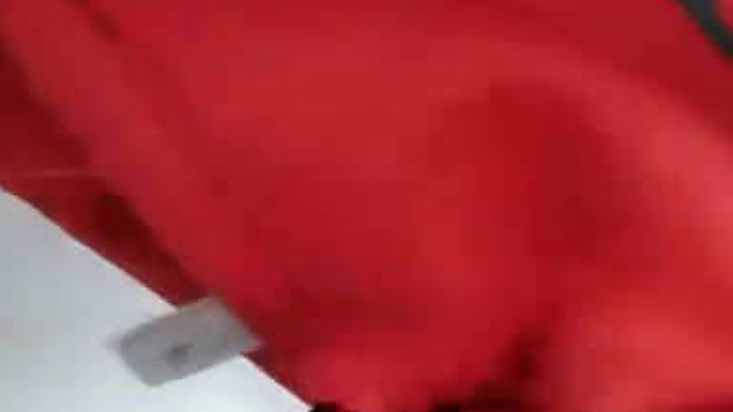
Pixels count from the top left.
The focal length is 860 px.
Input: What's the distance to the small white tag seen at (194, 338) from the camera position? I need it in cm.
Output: About 13.1 cm.
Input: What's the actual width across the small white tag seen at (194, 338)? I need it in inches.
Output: 0.4 in wide.
